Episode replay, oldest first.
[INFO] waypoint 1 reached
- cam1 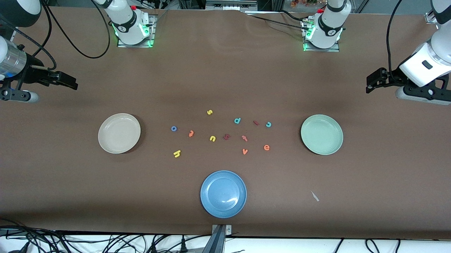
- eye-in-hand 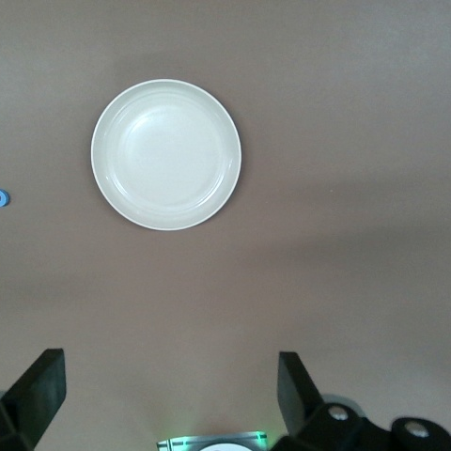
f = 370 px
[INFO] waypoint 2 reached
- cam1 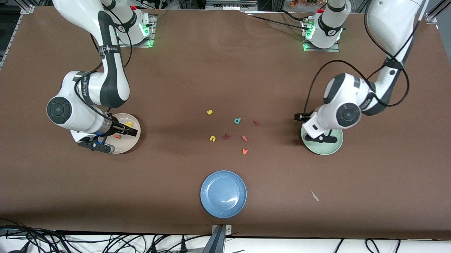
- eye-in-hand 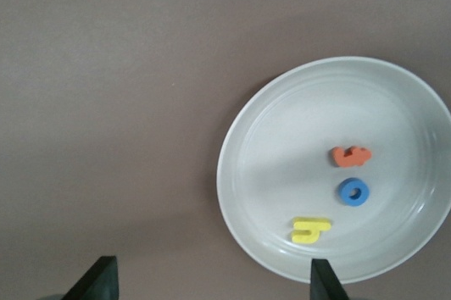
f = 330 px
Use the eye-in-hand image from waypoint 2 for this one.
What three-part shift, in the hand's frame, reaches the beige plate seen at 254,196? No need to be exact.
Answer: 3 centimeters right, 0 centimeters up and 12 centimeters forward in the gripper frame.
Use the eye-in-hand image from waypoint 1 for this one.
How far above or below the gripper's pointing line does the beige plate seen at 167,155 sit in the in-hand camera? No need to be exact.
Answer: You need 12 centimeters up.
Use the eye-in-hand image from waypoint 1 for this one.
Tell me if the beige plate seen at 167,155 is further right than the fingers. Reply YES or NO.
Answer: NO
